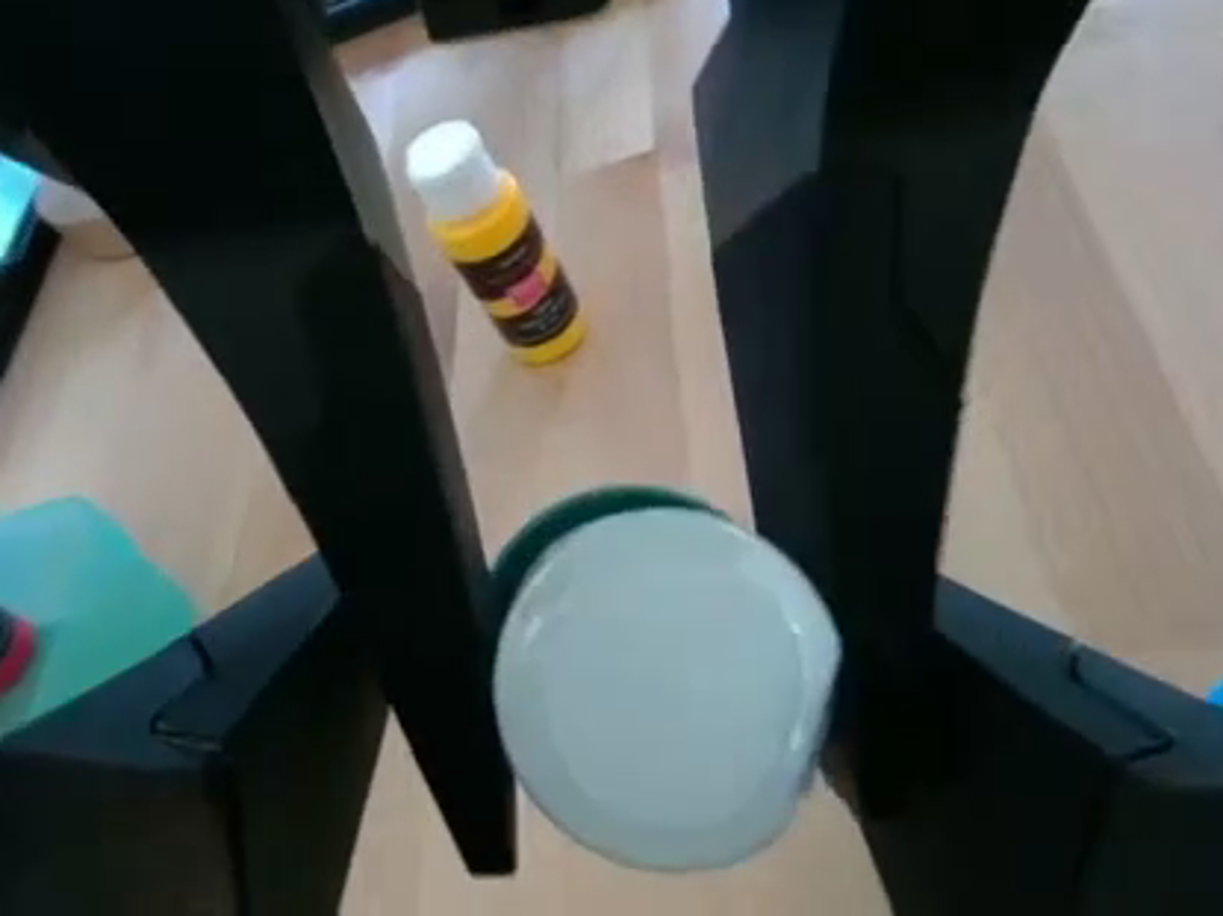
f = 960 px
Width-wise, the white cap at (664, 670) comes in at 2.6 cm.
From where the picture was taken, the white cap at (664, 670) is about 7.5 cm away.
